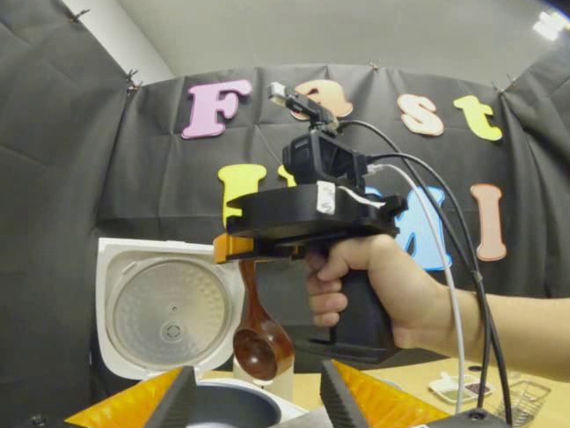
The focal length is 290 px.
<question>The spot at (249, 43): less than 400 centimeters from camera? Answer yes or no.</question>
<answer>yes</answer>
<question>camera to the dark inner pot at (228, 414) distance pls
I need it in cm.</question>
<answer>I'd estimate 36.7 centimeters.</answer>
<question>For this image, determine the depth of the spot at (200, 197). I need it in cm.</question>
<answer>That's 96.5 centimeters.</answer>
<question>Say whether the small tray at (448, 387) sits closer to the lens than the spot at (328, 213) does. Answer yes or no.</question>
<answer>no</answer>
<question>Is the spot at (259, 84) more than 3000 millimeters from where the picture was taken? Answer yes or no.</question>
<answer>no</answer>
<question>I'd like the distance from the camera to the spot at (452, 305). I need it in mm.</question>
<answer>It's 166 millimeters away.</answer>
